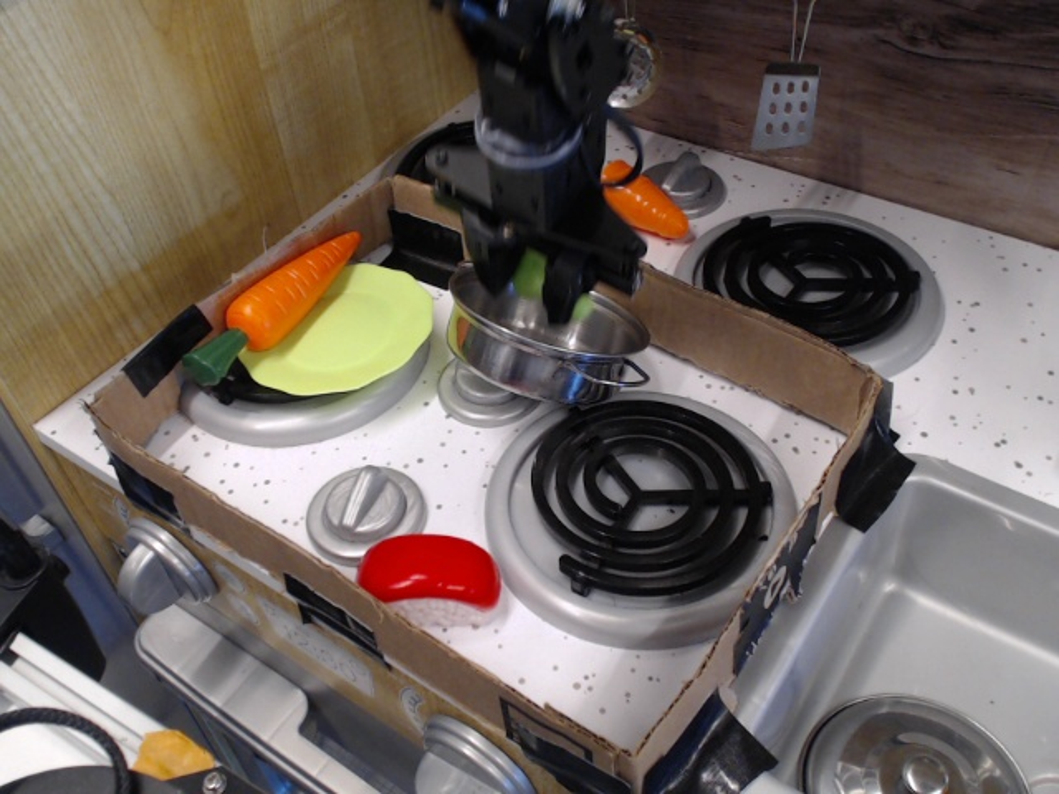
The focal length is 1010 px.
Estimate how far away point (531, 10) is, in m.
0.29
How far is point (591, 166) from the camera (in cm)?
40.7
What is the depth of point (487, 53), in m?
0.34
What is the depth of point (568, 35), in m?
0.31
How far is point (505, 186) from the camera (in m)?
0.39
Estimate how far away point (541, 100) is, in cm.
33.6
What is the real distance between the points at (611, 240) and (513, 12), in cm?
12.9
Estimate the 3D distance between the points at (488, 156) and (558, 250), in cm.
6.6
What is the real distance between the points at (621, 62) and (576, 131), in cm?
2.9
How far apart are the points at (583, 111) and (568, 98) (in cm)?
1.6
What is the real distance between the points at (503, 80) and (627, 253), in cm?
8.9
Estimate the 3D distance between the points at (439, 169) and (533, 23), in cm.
13.0
